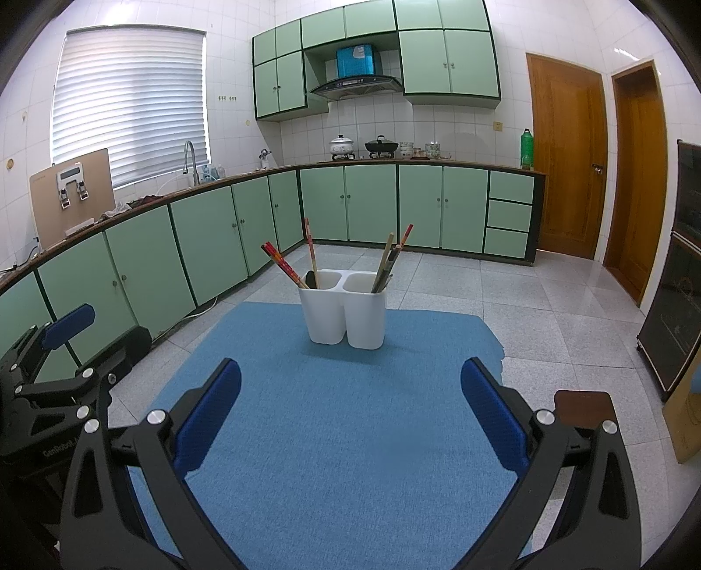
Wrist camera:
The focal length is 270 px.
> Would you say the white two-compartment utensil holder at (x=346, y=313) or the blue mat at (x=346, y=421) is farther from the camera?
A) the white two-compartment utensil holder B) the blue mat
A) the white two-compartment utensil holder
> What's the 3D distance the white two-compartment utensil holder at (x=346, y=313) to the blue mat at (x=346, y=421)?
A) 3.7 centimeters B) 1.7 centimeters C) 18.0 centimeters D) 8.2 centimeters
C) 18.0 centimeters
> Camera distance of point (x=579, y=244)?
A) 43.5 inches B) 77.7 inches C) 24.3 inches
B) 77.7 inches
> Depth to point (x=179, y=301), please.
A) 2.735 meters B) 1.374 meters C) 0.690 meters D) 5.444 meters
B) 1.374 meters
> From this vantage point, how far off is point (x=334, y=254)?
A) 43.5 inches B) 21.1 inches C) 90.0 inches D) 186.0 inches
C) 90.0 inches
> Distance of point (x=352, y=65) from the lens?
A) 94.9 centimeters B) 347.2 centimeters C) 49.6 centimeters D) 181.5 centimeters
D) 181.5 centimeters
